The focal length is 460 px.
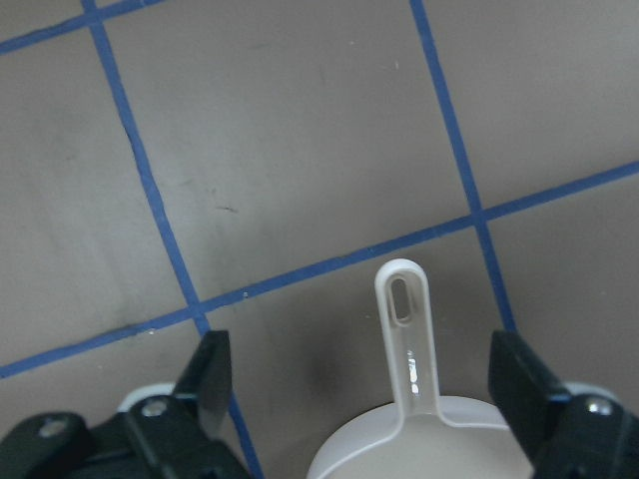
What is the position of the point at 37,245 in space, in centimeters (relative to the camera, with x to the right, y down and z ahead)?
(-22.3, 0.7, 35.8)

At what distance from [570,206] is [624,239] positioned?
52 millimetres

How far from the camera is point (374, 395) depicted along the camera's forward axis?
371 mm

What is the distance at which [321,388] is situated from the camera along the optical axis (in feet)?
1.214

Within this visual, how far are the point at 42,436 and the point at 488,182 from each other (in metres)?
0.341

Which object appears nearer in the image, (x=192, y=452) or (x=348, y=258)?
(x=192, y=452)

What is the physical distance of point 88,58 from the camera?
354 mm

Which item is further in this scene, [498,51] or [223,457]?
[498,51]

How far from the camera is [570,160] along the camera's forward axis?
36.5cm

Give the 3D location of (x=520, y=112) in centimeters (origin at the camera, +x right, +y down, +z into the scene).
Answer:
(15.4, -9.8, 36.2)

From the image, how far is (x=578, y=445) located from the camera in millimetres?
89

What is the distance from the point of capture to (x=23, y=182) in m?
0.354

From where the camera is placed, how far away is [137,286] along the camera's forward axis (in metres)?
0.362

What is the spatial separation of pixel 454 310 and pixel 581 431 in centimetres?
28.2

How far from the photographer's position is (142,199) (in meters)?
0.358

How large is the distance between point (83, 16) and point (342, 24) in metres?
0.199

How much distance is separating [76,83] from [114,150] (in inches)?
2.30

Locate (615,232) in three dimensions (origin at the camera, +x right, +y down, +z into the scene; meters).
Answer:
(0.233, -0.004, 0.368)

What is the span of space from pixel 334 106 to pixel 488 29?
0.439ft

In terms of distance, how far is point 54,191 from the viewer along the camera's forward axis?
355 mm

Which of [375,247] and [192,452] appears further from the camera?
[375,247]
